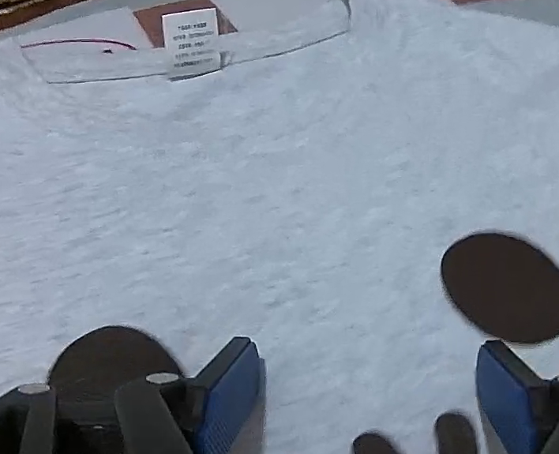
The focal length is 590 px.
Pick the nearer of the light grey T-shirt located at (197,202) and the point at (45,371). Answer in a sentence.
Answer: Comparing the light grey T-shirt located at (197,202) and the point at (45,371), the smaller distance from the camera belongs to the point at (45,371).
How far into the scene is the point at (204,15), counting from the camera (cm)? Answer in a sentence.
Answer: The point at (204,15) has a depth from the camera of 28.0 cm.
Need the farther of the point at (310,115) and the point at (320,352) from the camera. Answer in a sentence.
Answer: Of the point at (310,115) and the point at (320,352), the one farther from the camera is the point at (310,115).
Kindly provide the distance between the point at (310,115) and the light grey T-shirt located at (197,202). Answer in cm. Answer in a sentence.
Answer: The light grey T-shirt located at (197,202) lies at a distance from the point at (310,115) of about 7.0 cm.
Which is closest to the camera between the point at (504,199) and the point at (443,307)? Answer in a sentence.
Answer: In the depth comparison of the point at (504,199) and the point at (443,307), the closer one is the point at (443,307).
